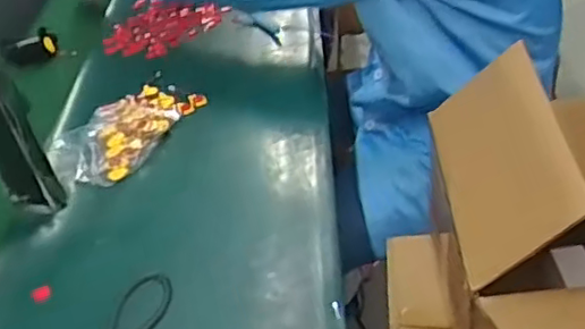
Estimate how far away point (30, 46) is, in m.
1.079
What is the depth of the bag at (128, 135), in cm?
89.5
